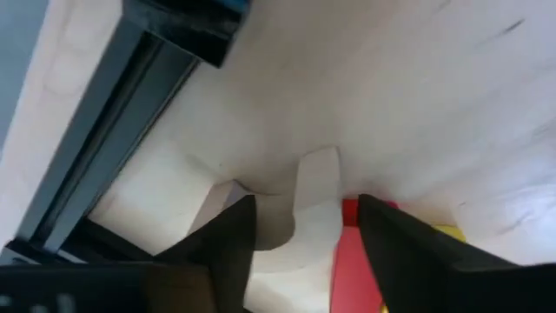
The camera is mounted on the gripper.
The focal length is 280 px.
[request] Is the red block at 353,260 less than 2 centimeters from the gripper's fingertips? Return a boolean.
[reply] False
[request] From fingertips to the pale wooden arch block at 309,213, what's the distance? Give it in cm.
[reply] Something like 2.3 centimeters.
